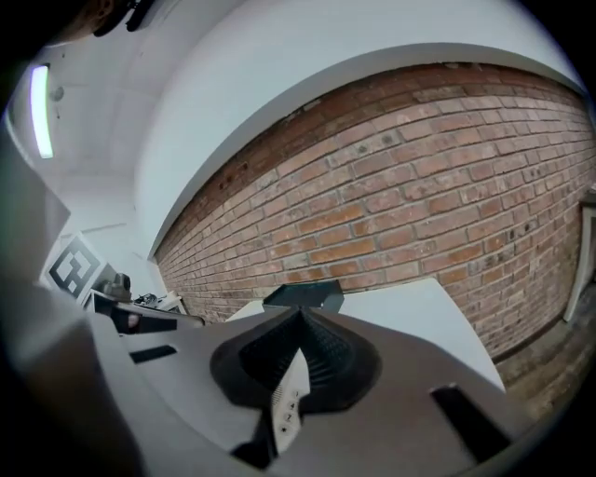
(1) For pixel (175, 228) and pixel (372, 209), which is farther from the camera? Use a full sentence.
Solution: Given pixel (175, 228) and pixel (372, 209), the farther one from the lens is pixel (175, 228).
(2) Quick one: depth of pixel (204, 253) (inches)? Use a full sentence.
Solution: Looking through the camera, pixel (204, 253) is about 34.0 in away.
(3) Farther one, pixel (215, 256) or pixel (189, 306)? Use a full sentence.
Solution: Between pixel (189, 306) and pixel (215, 256), the one that lies farther from the camera is pixel (189, 306).
(4) Could you work out the distance between pixel (338, 196) and pixel (204, 253) (inches)? Use a full sentence.
Solution: distance from pixel (338, 196) to pixel (204, 253) is roughly 36.2 in
(5) Any idea how far pixel (215, 256) is from pixel (372, 209) (inches)? Use a full sentence.
Solution: Pixel (215, 256) and pixel (372, 209) sit about 34.3 in from each other.
(6) Estimate the distance from the camera to pixel (338, 196). Answer in inches. Use a full sentence.
Solution: The camera sees pixel (338, 196) at a depth of 17.4 in.
(7) If I'm looking through this camera, how far away is pixel (339, 259) (inches)? Use a full sentence.
Solution: As far as I can tell, pixel (339, 259) is 18.9 in from the camera.
